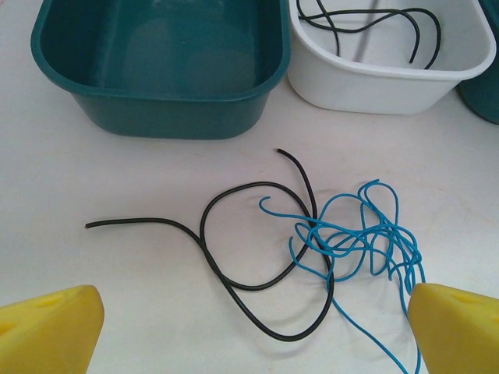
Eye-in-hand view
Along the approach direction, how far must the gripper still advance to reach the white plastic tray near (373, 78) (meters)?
0.162 meters

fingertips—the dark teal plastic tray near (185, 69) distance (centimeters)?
23.2 centimeters

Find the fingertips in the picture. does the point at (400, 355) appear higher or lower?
lower

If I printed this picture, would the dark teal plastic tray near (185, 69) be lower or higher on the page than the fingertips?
higher

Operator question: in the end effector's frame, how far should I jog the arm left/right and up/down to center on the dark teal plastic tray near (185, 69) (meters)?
0.060 meters to the left / 0.048 meters up

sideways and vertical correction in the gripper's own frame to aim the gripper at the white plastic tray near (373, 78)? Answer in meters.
0.085 meters to the right / 0.047 meters up

